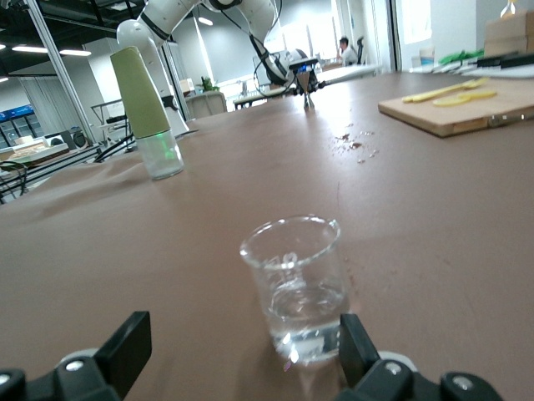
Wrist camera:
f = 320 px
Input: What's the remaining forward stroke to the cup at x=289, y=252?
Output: About 90 mm.
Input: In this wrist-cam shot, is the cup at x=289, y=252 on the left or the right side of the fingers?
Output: Right, judging by the image.
